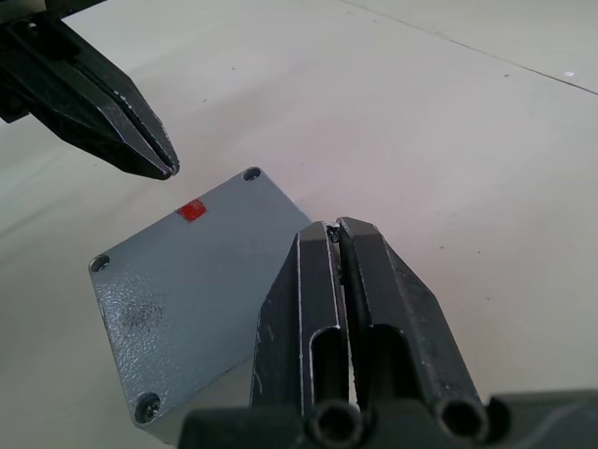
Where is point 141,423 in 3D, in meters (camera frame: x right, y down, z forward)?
(-0.042, 0.053, 0.101)

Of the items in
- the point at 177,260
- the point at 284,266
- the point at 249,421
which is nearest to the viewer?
the point at 249,421

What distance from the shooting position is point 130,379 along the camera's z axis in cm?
10.9

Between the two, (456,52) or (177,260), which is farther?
(456,52)

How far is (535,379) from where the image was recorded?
132 millimetres

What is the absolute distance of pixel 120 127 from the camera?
12.8 cm

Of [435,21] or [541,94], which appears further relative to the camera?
[435,21]

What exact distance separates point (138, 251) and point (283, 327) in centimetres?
8.9

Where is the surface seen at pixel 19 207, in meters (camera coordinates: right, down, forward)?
(-0.195, -0.012, 0.265)

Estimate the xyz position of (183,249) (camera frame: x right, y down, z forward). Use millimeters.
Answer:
(-39, 9, 130)

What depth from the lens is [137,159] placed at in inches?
5.22

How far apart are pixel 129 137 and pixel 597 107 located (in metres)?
0.256

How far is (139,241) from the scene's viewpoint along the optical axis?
0.138m

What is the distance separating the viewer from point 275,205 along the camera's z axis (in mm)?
139

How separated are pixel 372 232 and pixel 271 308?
0.099 feet

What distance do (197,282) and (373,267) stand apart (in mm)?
67

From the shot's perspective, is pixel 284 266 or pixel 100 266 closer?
pixel 284 266

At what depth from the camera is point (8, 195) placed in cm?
27.8

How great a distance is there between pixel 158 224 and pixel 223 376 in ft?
0.212

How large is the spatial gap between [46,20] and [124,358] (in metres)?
0.119

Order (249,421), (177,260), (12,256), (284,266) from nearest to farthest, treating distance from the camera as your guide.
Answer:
(249,421)
(284,266)
(177,260)
(12,256)

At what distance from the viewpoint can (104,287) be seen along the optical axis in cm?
12.7

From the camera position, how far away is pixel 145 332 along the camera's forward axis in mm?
119
